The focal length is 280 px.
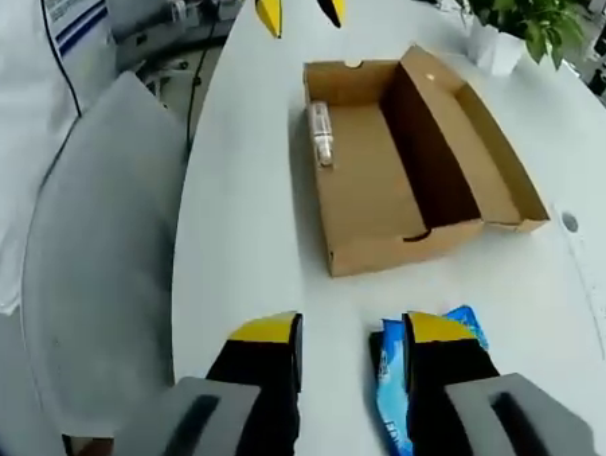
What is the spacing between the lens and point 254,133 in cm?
43.2

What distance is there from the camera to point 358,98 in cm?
43.2

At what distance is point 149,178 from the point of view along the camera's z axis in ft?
1.117

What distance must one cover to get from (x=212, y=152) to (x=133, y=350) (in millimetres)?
306

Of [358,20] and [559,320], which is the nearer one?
[559,320]

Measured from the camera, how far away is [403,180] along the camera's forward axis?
1.212 feet

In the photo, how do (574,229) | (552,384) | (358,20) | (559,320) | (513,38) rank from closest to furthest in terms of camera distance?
(552,384)
(559,320)
(574,229)
(513,38)
(358,20)

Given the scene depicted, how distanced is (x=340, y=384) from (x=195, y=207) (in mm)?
285

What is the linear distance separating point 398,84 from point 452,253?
27.1cm

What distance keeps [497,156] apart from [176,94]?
6.440 ft

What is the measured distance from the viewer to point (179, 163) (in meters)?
0.410

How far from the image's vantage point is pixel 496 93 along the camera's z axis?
46.6cm

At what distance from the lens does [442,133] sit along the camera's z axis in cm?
29.3

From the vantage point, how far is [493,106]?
444 millimetres

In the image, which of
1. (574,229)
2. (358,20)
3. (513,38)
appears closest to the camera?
(574,229)

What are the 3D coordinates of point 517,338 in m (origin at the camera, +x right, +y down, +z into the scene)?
(0.253, 0.150, 0.256)

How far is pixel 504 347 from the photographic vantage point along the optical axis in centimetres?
25.5

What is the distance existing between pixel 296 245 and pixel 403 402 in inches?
8.42

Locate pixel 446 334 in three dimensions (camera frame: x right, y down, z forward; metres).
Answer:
(0.049, 0.040, 0.087)

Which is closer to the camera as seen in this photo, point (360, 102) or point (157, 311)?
point (157, 311)

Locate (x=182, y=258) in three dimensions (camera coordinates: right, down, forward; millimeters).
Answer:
(-156, 43, 341)

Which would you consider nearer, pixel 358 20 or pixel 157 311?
pixel 157 311

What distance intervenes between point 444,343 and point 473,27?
72.5 cm
